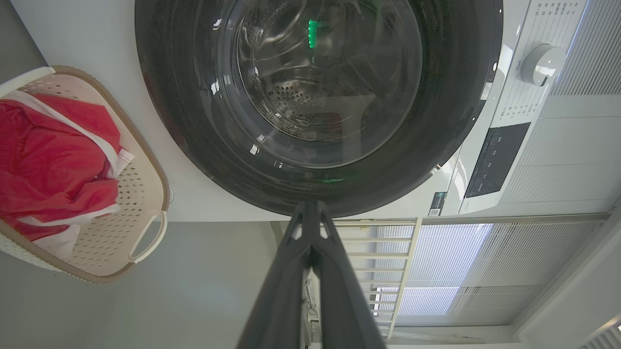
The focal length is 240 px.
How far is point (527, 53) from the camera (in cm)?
32.9
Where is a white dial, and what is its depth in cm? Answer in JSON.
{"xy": [544, 62], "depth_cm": 31.9}
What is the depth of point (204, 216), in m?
0.512
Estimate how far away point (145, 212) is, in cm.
49.0
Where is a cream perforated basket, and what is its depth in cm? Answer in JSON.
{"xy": [104, 257], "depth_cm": 41.7}
